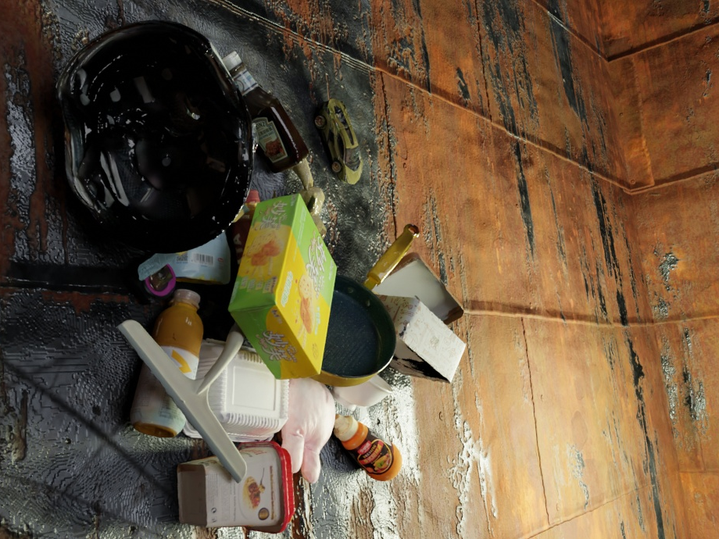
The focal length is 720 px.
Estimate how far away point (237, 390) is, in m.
0.967
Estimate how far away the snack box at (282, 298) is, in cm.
98.9
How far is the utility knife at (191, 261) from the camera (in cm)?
96.1
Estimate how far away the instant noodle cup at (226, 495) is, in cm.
92.7
